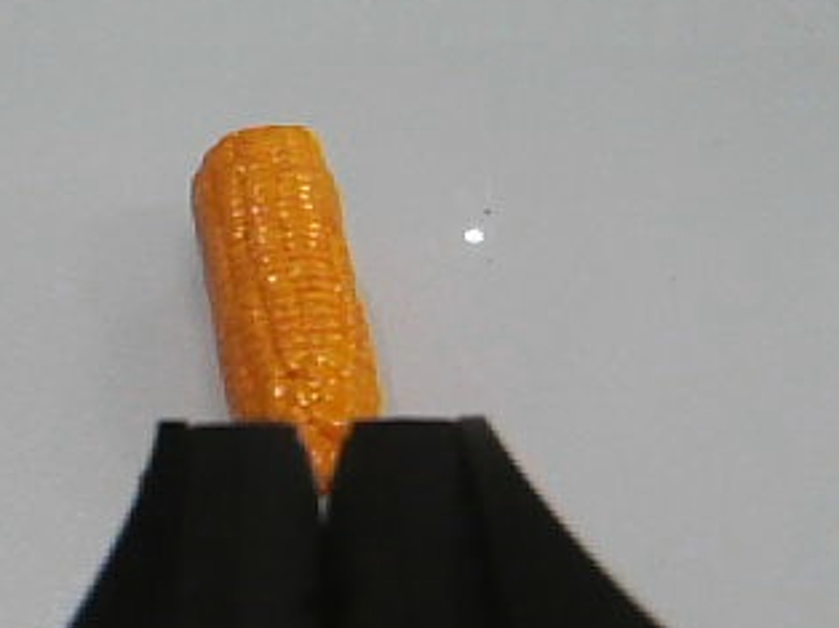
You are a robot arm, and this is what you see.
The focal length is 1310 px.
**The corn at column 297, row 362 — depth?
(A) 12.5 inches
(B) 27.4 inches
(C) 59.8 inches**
A

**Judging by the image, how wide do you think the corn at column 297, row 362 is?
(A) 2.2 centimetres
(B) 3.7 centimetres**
B

